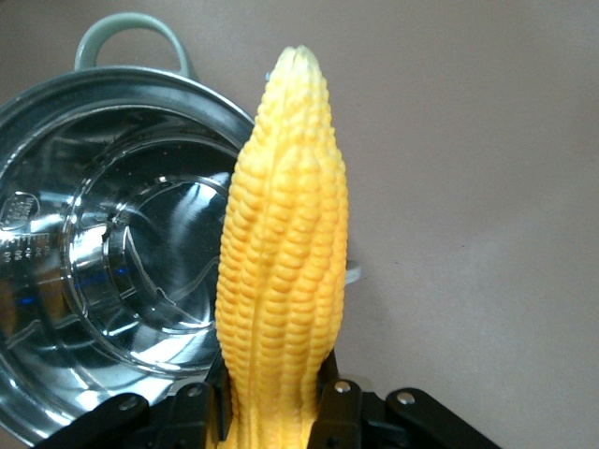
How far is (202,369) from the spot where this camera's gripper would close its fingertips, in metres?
0.17

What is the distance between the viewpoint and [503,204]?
31.7 centimetres

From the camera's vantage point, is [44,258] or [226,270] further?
[44,258]

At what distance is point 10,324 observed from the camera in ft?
0.81

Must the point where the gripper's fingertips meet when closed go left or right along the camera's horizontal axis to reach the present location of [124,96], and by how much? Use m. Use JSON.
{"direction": "left", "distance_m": 0.093}

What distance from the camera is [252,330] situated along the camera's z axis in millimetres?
115

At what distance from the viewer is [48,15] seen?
0.34 m

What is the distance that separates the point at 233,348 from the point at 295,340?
0.072ft

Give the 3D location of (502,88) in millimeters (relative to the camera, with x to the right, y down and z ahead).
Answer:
(174, -120, 312)

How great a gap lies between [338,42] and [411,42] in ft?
0.21

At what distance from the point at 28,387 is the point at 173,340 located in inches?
4.18

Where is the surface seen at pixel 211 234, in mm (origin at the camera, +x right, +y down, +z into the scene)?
(-80, 7, 319)

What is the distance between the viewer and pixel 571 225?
1.028 feet

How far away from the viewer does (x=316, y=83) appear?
0.10 metres

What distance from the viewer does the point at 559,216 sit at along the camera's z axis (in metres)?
0.31

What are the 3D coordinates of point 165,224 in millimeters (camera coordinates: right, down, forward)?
(-121, -1, 319)

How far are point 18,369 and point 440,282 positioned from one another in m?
0.33

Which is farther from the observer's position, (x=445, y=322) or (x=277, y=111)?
(x=445, y=322)

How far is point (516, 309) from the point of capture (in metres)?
0.32

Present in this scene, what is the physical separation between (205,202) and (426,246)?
199 millimetres

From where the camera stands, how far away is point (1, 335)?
0.783 feet

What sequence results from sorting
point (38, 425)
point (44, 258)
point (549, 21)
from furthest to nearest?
point (549, 21) → point (44, 258) → point (38, 425)

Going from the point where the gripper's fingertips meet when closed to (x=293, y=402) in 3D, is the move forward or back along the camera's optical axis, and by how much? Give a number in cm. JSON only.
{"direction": "back", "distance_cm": 4.0}

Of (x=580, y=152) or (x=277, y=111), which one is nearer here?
(x=277, y=111)

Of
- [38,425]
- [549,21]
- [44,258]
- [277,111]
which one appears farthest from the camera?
[549,21]

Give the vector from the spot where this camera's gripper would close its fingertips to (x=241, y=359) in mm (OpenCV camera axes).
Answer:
(-9, -15, -44)

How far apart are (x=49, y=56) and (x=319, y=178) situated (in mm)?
370
